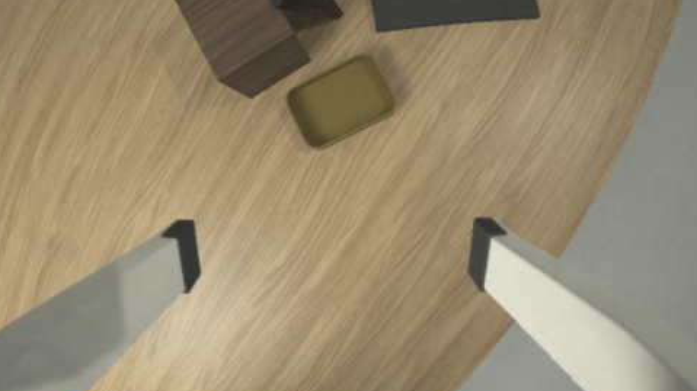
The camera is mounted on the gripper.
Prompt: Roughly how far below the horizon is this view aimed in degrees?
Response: 84°

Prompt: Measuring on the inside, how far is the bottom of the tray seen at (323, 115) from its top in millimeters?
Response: 16 millimeters

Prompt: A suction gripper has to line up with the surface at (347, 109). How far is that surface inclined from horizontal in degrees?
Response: 0°

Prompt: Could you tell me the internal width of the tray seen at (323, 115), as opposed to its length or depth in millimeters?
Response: 62 millimeters

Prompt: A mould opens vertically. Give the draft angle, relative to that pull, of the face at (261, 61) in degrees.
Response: 1°

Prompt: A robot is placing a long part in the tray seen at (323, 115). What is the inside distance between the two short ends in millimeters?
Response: 92 millimeters

